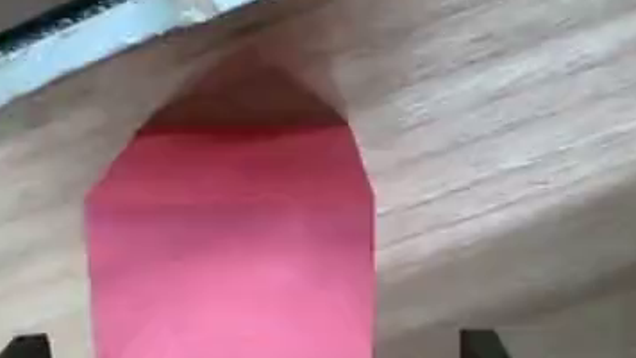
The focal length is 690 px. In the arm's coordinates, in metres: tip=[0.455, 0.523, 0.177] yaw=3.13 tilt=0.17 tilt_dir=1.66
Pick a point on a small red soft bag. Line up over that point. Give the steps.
Small red soft bag: pixel (234, 289)
Where the gripper would land: (262, 335)
Error right in the picture: about -0.005 m
Error up in the picture: about 0.019 m
Picture right, in the arm's axes = (cos(yaw), sin(yaw)) = (cos(3.13), sin(3.13)) = (-1.000, 0.012)
Picture up, in the arm's axes = (-sin(yaw), cos(yaw)) = (-0.012, -1.000)
Move = error right * picture right + error up * picture up = -0.005 * (-1.000, 0.012) + 0.019 * (-0.012, -1.000) = (0.005, -0.019) m
New position = tip + move = (0.455, 0.523) + (0.005, -0.019) = (0.460, 0.504) m
Distance to move = sqrt(0.005^2 + (-0.019)^2) = 0.01965 m
Already lined up (within 0.02 m)? 0.01965 < 0.02, so yes
